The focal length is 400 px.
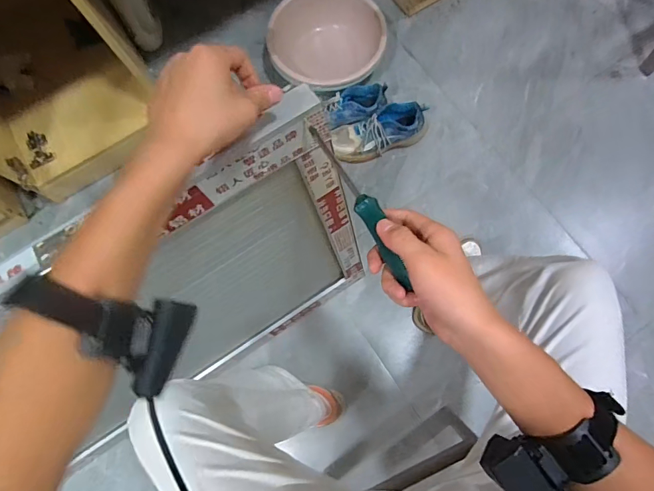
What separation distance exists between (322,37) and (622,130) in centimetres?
88.3

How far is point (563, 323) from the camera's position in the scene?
52.0cm

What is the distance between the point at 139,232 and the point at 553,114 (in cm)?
117.7

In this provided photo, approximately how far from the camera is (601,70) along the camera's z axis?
111.2 cm

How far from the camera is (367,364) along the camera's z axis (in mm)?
967

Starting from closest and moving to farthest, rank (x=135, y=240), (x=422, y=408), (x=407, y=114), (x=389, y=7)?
(x=135, y=240), (x=422, y=408), (x=407, y=114), (x=389, y=7)

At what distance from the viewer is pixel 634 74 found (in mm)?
1095

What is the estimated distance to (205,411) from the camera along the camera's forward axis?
1.892 feet

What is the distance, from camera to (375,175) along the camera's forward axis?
1085 mm

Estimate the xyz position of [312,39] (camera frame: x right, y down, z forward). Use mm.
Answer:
(-39, -576, 1126)

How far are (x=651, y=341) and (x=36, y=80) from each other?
1.741 m

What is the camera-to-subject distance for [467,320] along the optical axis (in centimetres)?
30.7

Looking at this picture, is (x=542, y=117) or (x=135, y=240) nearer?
(x=135, y=240)

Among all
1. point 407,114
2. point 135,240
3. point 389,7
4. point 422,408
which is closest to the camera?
point 135,240

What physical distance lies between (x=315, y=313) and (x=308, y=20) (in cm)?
78.9

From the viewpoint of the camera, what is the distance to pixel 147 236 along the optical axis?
28.7 cm

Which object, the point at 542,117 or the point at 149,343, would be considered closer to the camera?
the point at 149,343

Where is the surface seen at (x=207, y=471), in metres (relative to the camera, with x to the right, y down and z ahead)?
(-0.148, 0.284, 0.525)

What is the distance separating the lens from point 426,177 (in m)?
1.088

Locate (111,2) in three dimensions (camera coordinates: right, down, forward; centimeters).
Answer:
(-59.6, -67.6, 115.7)

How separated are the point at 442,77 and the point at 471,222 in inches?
17.22

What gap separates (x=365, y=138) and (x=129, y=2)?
2.482 ft
